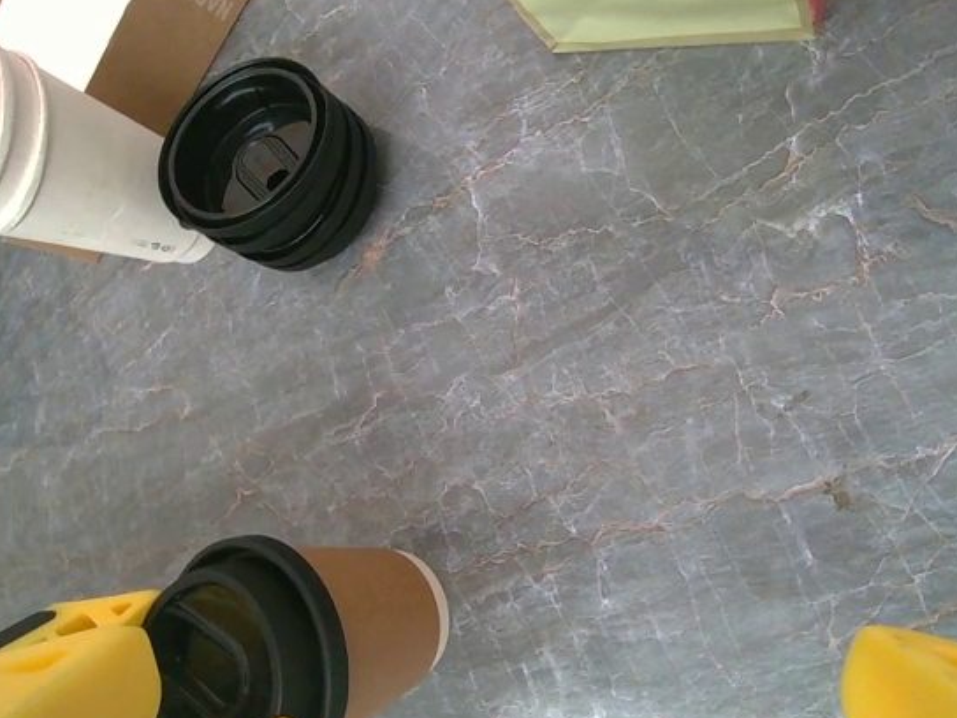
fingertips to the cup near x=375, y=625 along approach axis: 0.124 metres
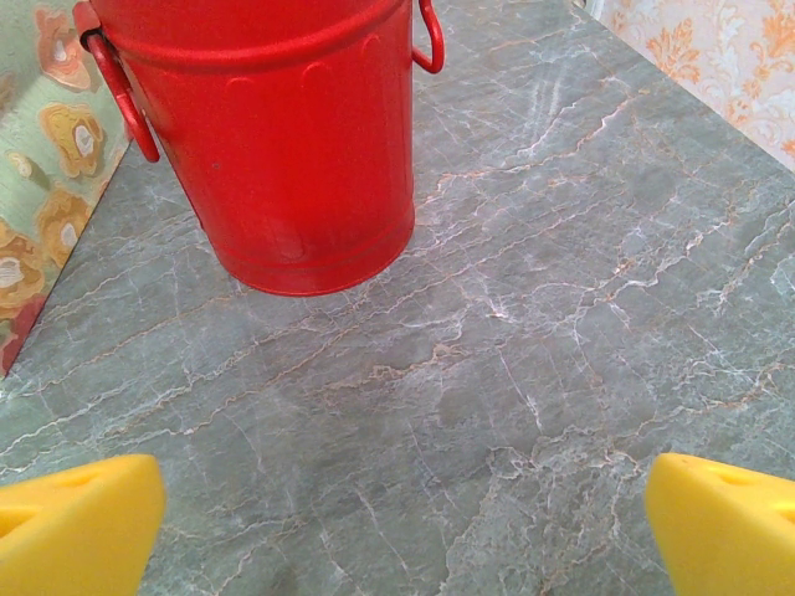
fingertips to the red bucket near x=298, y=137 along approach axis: 0.077 metres
